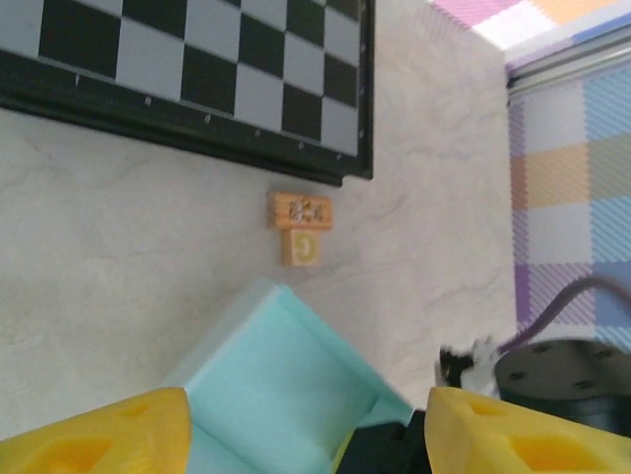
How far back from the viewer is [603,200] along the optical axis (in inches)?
24.73

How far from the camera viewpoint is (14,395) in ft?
0.800

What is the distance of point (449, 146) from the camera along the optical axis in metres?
0.551

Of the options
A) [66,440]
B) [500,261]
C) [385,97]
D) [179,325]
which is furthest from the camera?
[500,261]

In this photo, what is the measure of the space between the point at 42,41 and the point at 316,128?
19.1cm

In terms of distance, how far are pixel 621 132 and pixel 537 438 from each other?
0.695 m

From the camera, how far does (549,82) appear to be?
68.5 cm

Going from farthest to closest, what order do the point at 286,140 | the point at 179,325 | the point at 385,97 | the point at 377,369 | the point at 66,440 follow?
the point at 385,97 → the point at 377,369 → the point at 286,140 → the point at 179,325 → the point at 66,440

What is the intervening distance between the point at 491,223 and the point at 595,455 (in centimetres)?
57.3

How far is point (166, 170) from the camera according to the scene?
0.314m

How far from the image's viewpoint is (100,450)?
2.69 inches

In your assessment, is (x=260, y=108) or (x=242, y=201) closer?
(x=260, y=108)

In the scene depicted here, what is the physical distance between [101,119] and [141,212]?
2.52 inches

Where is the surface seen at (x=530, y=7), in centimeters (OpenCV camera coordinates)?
(27.0, -28.8, 56.2)

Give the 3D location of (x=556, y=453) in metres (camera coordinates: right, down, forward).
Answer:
(0.039, 0.035, 0.071)

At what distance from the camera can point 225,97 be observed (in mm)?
302

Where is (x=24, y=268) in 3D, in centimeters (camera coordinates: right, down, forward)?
(-17.0, 1.8, 25.2)

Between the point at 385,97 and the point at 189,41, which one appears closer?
the point at 189,41

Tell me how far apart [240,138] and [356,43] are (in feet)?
0.525

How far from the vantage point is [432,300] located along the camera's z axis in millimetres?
504

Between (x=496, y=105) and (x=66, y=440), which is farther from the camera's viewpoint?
(x=496, y=105)

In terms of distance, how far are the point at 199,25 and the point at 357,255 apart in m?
0.240

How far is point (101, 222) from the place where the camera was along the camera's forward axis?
282 mm
